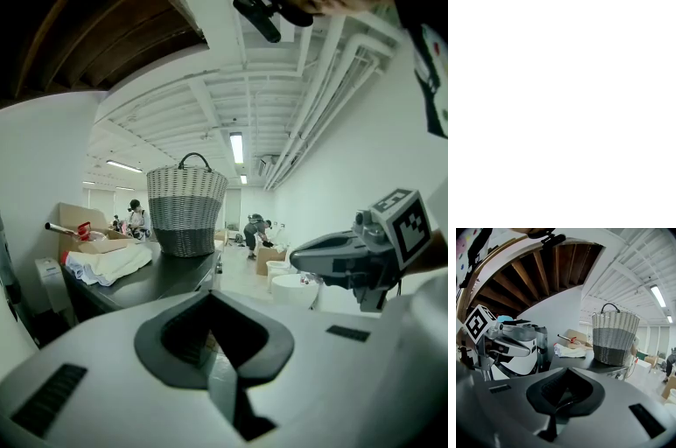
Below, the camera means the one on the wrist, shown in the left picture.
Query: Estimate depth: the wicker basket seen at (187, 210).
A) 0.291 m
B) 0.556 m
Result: B
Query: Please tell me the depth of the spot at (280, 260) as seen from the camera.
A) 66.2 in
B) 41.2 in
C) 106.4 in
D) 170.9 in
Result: C
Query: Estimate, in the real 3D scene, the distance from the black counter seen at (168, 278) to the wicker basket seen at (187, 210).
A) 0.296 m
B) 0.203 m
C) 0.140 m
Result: A
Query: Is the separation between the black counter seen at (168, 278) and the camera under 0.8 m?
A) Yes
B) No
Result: A
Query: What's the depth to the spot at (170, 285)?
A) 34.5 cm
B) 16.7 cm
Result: A
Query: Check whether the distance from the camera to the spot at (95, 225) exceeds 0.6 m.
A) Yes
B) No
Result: A
